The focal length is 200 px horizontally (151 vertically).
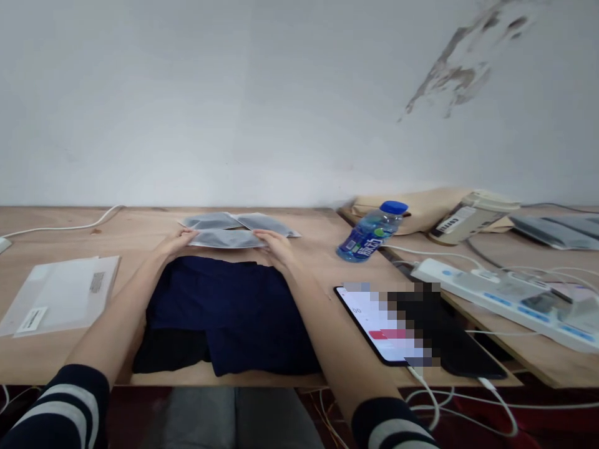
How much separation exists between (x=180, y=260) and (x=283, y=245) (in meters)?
0.229

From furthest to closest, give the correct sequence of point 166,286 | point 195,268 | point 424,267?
point 424,267 > point 195,268 > point 166,286

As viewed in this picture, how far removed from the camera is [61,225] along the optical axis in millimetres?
369

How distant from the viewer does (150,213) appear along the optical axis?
52.6 cm

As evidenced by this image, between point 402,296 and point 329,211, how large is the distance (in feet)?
1.324

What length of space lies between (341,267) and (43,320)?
24.76 inches

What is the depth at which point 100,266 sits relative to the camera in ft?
1.069

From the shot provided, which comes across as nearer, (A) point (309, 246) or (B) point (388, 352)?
(B) point (388, 352)

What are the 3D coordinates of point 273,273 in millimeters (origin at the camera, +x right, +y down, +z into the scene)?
(-56, 144, 465)

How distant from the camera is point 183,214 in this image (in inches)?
22.05

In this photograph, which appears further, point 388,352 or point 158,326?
point 388,352

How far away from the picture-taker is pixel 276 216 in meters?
0.684

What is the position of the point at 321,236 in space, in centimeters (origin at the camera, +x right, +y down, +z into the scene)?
(5.6, 4.7, 66.2)

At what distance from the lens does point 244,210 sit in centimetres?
68.4

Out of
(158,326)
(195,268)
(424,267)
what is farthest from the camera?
(424,267)

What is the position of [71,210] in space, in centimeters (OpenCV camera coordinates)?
(-69.5, -5.5, 41.8)

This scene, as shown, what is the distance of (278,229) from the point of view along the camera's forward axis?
1.916 feet

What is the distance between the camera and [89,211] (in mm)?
447

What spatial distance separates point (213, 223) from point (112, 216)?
0.340 m

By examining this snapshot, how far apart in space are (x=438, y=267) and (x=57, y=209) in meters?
1.051

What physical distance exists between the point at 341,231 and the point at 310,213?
0.124m

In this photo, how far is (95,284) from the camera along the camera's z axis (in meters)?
0.294

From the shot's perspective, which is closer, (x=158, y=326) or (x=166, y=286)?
(x=158, y=326)
